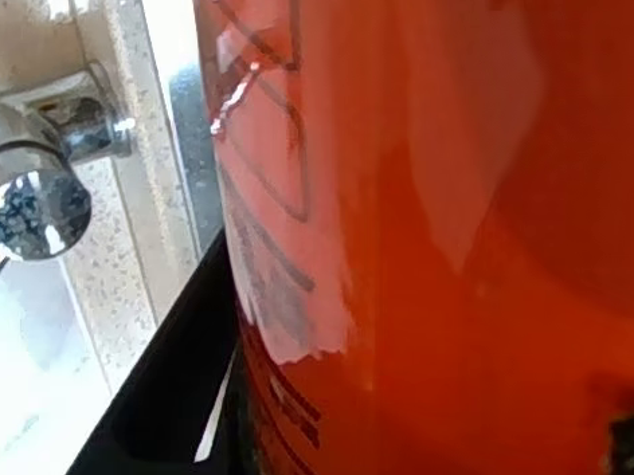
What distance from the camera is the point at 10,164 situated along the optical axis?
0.410 m

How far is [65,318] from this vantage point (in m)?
0.554

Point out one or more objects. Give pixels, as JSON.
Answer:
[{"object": "orange dish-soap bottle", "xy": [609, 156]}]

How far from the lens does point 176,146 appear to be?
460 mm

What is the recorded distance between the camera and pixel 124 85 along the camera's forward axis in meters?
0.438

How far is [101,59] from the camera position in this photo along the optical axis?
0.451m

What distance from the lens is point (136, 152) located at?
0.471 metres
